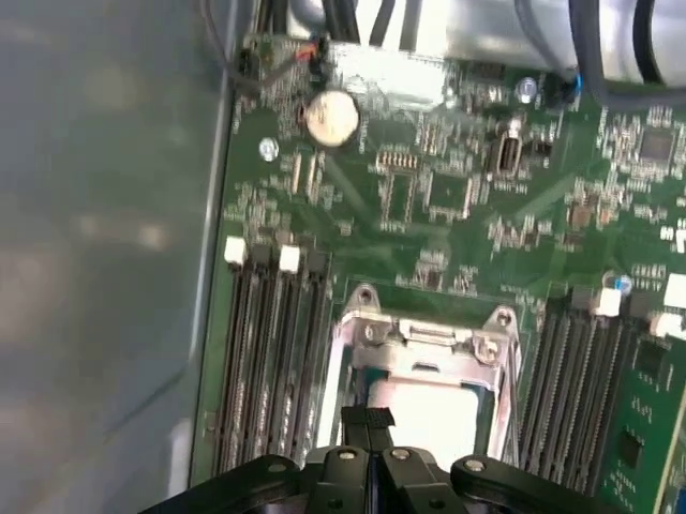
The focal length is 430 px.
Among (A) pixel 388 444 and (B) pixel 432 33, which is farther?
(B) pixel 432 33

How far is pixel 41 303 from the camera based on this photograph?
0.09m

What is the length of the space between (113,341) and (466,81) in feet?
0.50

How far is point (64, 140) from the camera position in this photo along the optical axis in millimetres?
86

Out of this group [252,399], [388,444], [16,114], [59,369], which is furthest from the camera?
[252,399]

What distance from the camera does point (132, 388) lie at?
0.427 feet

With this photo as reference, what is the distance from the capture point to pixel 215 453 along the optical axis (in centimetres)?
18.4

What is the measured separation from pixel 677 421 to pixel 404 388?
0.297 ft

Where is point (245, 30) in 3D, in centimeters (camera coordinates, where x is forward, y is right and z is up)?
(17.0, -3.9, 9.4)

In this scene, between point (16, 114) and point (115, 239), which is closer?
point (16, 114)

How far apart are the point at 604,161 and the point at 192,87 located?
154 mm

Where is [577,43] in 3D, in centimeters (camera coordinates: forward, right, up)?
(12.3, 6.9, 6.4)

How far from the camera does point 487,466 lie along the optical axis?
0.11 metres

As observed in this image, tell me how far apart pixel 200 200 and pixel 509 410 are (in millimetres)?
149

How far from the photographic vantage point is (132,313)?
0.12 m

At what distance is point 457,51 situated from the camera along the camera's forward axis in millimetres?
175

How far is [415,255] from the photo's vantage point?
171mm

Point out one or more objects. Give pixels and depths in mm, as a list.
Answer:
- polished metal coin battery (329, 117): 162 mm
- cpu (441, 417): 167 mm
- circuit board (429, 203): 169 mm
- computer case (97, 214): 100 mm
